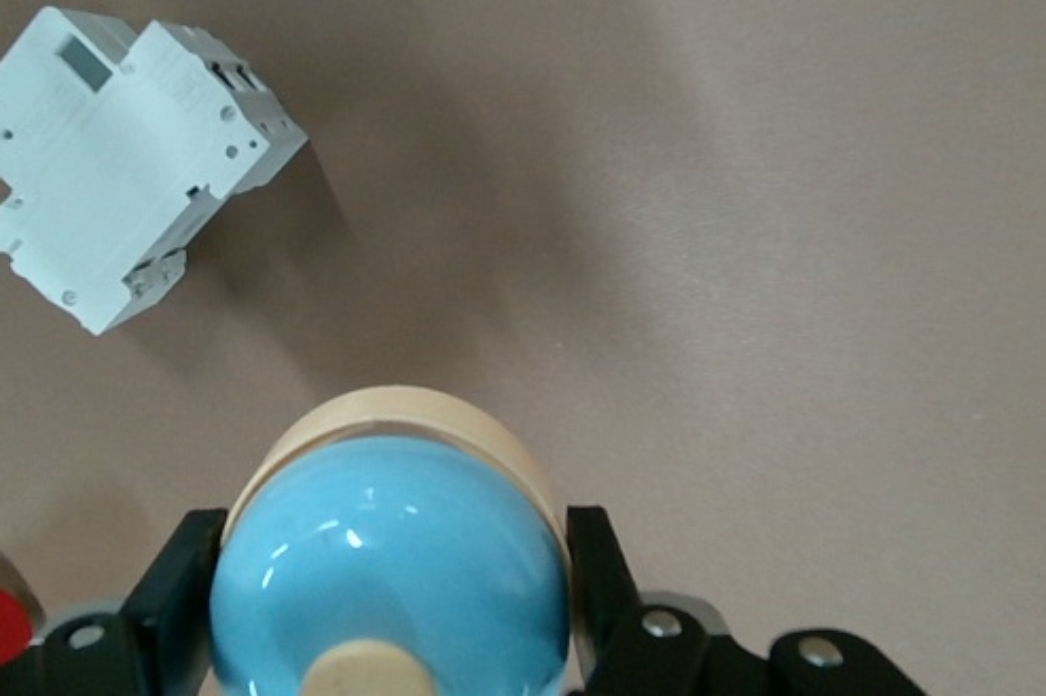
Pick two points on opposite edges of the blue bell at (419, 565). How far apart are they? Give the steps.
Actual size ~ 5.7 cm
Edge pixels: (217, 565), (570, 565)
Size in pixels = 570 - 217 = 353 px
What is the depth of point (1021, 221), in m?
0.220
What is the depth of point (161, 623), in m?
0.121
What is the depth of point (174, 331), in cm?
25.2
